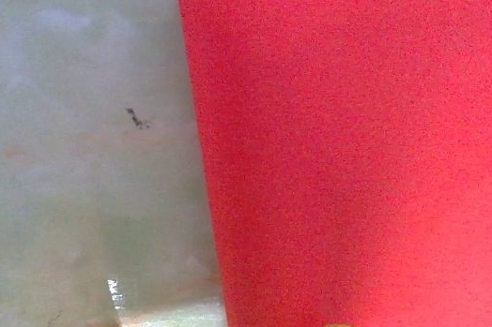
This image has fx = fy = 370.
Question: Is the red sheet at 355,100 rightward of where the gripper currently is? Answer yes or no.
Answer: Yes

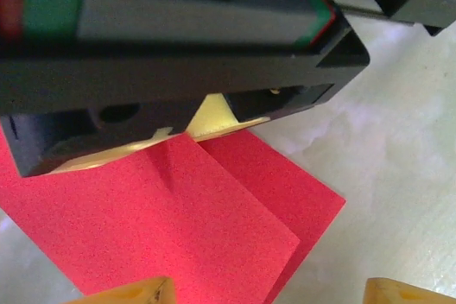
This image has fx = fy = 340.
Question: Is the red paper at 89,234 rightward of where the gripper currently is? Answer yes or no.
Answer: No

